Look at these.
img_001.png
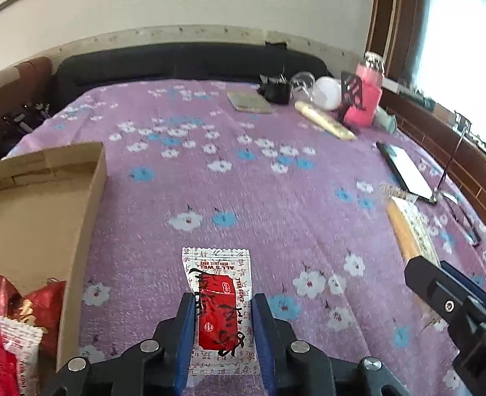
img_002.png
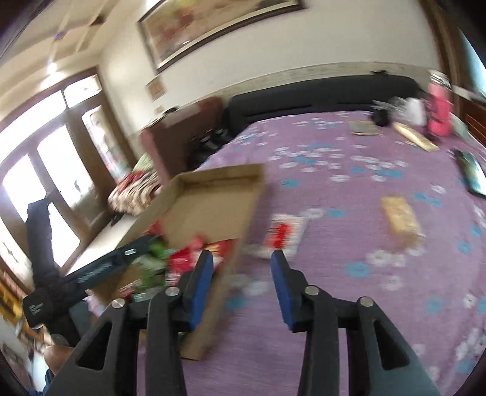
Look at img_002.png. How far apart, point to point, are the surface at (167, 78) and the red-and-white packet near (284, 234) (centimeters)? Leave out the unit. 250.2
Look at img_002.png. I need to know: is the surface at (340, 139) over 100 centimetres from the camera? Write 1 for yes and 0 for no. 0
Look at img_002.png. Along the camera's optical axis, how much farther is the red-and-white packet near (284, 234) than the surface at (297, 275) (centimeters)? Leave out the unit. 13.1
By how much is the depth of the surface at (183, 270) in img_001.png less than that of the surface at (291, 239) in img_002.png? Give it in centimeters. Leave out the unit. 5.1
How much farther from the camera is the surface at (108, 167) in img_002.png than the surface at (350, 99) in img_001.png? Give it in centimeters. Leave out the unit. 200.8
